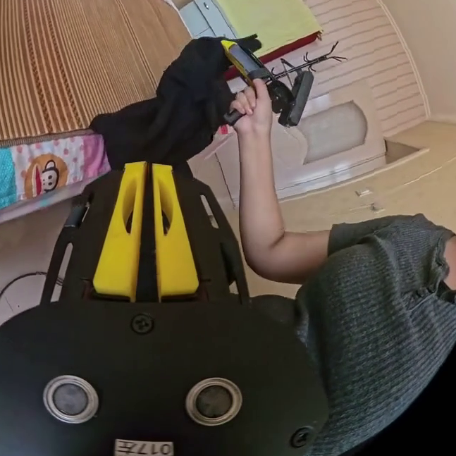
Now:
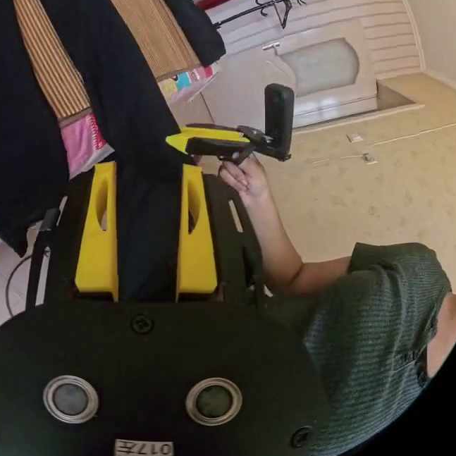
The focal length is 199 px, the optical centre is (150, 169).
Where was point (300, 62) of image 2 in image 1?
[311, 128]
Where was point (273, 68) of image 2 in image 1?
[287, 135]
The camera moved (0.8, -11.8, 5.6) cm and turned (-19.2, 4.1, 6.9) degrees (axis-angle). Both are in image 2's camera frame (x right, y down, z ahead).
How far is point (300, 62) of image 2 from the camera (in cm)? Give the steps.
Match in image 1: (311, 128)
Lens distortion: too large to triangulate
Estimated depth ~ 162.0 cm
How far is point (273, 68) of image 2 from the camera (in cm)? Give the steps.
Match in image 1: (287, 135)
Lens distortion: too large to triangulate
Estimated depth ~ 181.2 cm
